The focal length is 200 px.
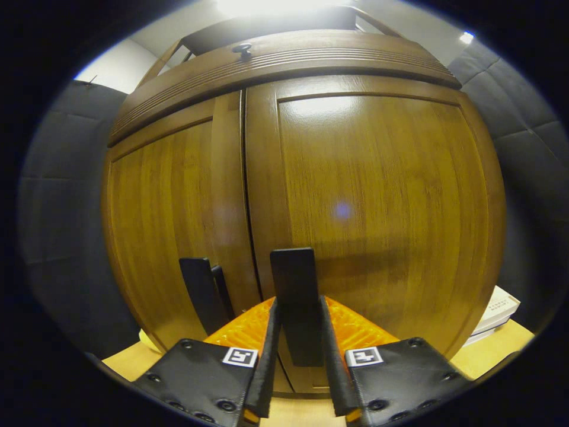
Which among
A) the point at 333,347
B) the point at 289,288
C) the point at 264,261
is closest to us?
the point at 333,347

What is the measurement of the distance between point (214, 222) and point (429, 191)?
191 mm

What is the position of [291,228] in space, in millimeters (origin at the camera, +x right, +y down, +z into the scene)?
(6, 14, 150)

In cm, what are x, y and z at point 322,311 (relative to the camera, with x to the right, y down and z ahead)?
(2.4, 7.5, 11.2)

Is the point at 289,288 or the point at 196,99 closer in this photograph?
the point at 289,288

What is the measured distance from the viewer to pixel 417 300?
13.1 centimetres

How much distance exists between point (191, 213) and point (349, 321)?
16.6cm

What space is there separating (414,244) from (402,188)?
2.17 inches

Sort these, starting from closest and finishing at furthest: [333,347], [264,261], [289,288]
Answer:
[333,347] → [289,288] → [264,261]

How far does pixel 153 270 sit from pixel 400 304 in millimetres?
272

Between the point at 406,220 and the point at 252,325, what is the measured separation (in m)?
0.144

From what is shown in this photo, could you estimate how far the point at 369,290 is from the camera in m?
0.140

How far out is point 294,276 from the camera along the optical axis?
12.6cm

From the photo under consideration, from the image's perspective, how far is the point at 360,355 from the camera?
54 mm

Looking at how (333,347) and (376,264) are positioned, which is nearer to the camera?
(333,347)

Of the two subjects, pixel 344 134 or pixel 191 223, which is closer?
pixel 344 134

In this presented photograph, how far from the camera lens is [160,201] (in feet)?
0.576

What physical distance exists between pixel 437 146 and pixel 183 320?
354 mm

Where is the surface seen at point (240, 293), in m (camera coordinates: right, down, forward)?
(-0.041, 0.083, 0.157)

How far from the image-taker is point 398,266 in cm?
13.5

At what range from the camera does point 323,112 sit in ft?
0.465

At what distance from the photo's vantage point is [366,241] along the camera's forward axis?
0.140m

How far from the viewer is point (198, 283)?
13.5cm
